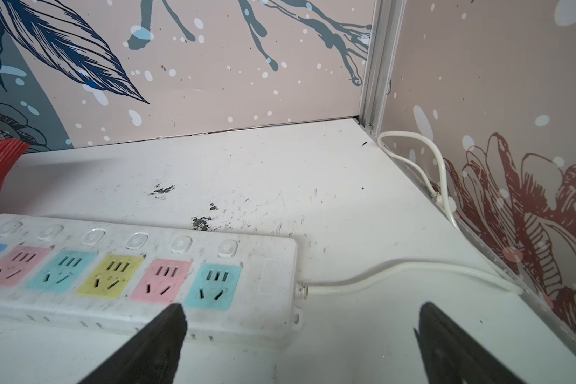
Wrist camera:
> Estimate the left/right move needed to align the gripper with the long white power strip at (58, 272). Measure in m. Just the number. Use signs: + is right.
-0.196
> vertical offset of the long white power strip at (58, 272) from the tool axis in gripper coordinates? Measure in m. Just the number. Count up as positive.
-0.063
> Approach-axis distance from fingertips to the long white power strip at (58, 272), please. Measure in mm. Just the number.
80
